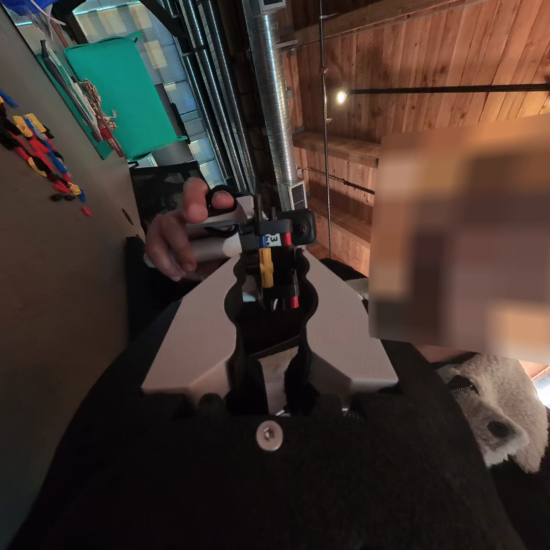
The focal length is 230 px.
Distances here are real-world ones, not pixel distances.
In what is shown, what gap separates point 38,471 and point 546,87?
2852 millimetres

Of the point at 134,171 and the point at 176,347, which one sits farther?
the point at 134,171

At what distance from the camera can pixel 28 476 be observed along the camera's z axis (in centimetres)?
8.4

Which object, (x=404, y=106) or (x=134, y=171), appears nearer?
(x=134, y=171)

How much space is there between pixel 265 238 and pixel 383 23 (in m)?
3.519

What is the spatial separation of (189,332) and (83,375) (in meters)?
0.105

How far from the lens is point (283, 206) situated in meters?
4.464

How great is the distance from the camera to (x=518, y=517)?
0.638 ft

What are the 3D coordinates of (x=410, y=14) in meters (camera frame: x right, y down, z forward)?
(1.238, -2.386, 2.116)

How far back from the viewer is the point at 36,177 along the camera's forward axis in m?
0.198

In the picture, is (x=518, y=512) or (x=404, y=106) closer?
(x=518, y=512)

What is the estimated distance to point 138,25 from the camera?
16.397 feet

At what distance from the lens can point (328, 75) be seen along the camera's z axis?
3.197m

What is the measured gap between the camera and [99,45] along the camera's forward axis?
0.896 metres

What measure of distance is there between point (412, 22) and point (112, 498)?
3431 millimetres

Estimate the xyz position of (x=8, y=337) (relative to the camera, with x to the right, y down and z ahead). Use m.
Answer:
(-0.119, 0.028, 0.103)

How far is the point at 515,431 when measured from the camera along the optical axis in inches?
8.24

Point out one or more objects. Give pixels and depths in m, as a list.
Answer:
- small lego subassembly (265, 267): 0.138 m
